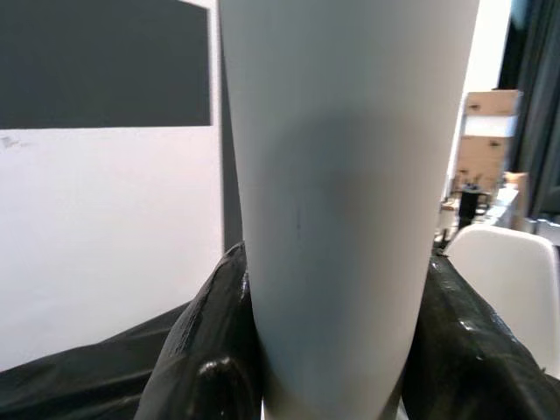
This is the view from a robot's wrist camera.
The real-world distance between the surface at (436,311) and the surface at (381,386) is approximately 17 mm.
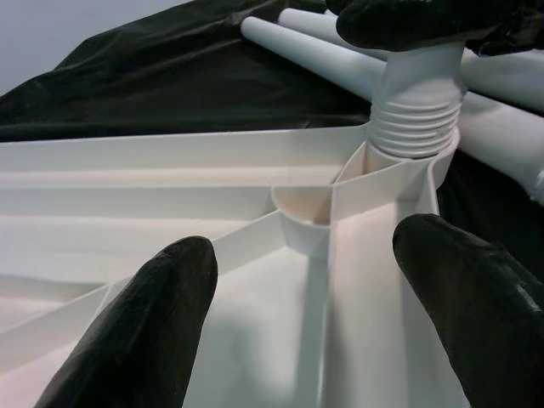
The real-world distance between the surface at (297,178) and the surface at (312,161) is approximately 15 mm.
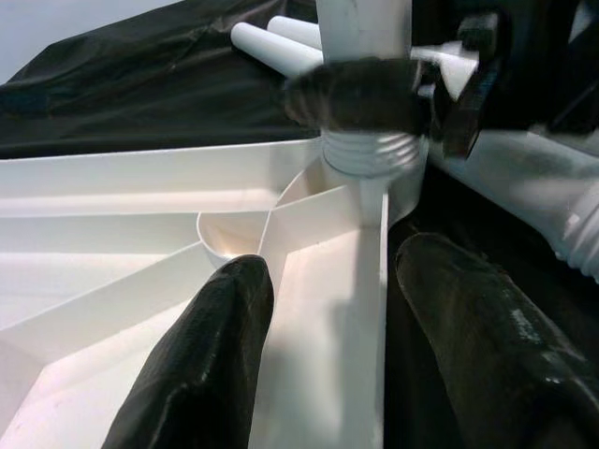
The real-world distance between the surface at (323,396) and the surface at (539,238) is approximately 122 mm.
